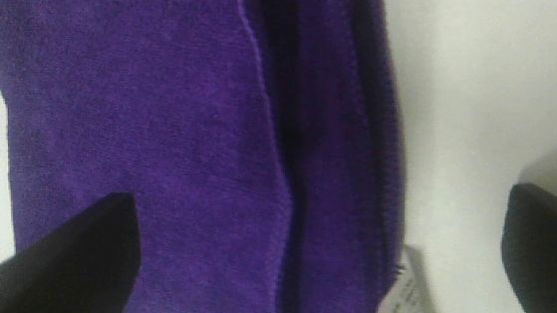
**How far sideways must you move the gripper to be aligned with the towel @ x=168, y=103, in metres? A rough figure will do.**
0.05 metres to the left.

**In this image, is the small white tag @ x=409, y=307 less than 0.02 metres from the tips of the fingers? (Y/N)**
N.

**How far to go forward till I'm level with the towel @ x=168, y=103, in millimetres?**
Approximately 51 millimetres.

